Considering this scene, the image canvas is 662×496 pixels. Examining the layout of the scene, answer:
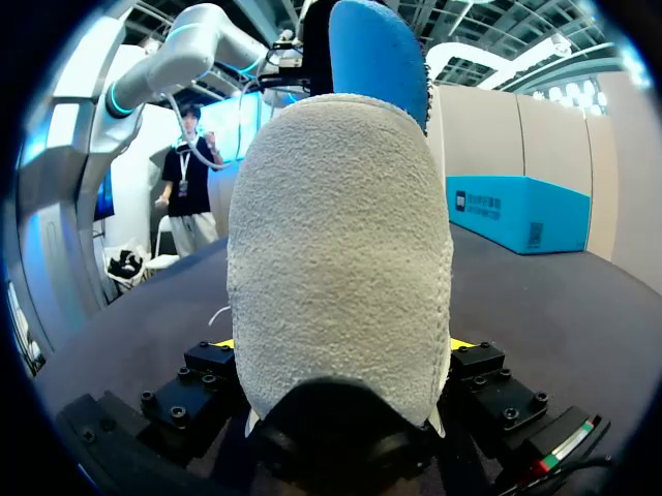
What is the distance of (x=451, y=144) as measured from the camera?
5.231 feet

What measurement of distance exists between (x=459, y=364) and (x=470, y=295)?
160mm

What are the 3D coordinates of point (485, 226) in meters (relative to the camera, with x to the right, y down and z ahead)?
(0.315, -0.062, 0.414)

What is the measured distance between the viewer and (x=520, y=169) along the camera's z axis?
135.5 cm

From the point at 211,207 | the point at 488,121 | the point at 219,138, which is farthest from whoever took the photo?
the point at 211,207

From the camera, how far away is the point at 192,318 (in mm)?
166

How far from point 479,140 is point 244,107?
6.908ft

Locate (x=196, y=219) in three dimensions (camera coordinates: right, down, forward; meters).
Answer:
(-1.024, -0.240, 1.227)

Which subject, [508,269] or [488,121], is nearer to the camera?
[508,269]

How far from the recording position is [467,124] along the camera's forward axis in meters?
1.452

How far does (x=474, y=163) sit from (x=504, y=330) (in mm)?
1928

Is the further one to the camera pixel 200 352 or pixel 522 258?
pixel 522 258

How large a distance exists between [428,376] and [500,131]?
7.068 ft

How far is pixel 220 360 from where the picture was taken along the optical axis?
6.6cm

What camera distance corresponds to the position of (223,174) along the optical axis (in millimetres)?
1754

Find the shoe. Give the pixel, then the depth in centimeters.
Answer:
[340,259], 4.8 centimeters

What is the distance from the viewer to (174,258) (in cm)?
141.9

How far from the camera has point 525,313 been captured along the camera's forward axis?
0.494 ft
